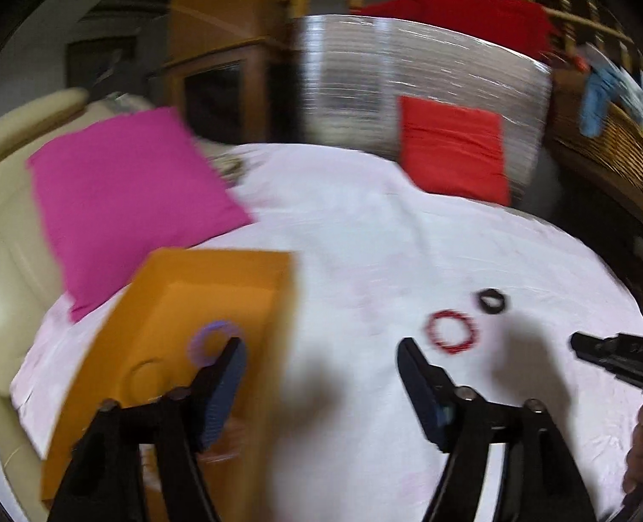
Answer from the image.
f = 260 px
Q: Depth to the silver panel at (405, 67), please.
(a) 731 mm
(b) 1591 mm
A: a
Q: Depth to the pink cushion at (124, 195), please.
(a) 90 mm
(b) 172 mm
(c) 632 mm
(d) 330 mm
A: d
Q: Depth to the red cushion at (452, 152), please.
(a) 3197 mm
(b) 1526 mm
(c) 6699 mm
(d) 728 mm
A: d
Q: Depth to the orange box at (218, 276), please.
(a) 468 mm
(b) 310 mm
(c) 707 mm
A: b
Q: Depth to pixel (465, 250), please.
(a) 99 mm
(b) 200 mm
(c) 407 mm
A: c
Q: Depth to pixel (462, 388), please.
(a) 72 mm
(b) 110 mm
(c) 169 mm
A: a
